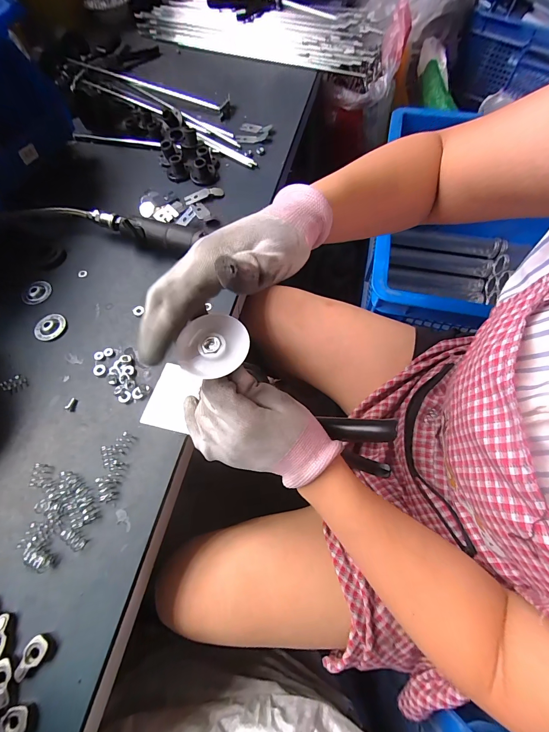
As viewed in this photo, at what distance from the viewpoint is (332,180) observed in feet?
0.897

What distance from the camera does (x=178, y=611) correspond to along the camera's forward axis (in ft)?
1.030

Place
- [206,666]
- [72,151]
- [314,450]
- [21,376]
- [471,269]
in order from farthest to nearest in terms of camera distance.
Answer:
1. [471,269]
2. [72,151]
3. [206,666]
4. [21,376]
5. [314,450]

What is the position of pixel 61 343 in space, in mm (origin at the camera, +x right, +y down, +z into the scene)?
(-269, -29, 395)

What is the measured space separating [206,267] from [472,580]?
0.326 meters

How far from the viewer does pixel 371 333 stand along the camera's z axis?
47.5 centimetres

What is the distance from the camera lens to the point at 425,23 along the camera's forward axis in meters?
0.856

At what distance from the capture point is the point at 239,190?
52.1cm

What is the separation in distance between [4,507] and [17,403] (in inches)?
4.46

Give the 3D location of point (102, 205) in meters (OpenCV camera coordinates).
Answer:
(-0.315, -0.295, 0.573)

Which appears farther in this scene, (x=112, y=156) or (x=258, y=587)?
(x=112, y=156)

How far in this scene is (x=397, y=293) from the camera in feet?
1.613

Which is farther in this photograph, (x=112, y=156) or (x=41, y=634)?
(x=112, y=156)

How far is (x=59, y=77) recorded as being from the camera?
2.137ft

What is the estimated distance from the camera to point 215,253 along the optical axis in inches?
7.85

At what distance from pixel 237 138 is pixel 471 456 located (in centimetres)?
63.4

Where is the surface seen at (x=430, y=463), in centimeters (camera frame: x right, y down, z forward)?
(17.7, 11.0, 35.4)

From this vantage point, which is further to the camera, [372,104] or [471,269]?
[471,269]

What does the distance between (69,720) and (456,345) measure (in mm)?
544

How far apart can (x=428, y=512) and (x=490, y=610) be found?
96mm

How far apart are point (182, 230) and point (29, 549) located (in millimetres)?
392

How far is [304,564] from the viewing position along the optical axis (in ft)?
1.072

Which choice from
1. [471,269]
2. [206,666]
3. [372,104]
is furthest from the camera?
[471,269]
